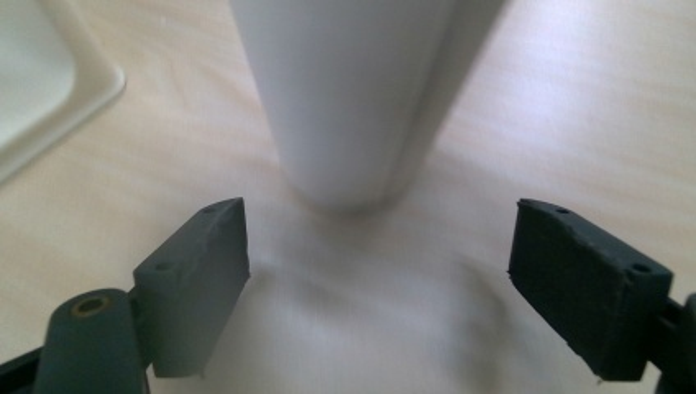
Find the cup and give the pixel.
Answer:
[343, 91]

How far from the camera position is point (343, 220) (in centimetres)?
14.9
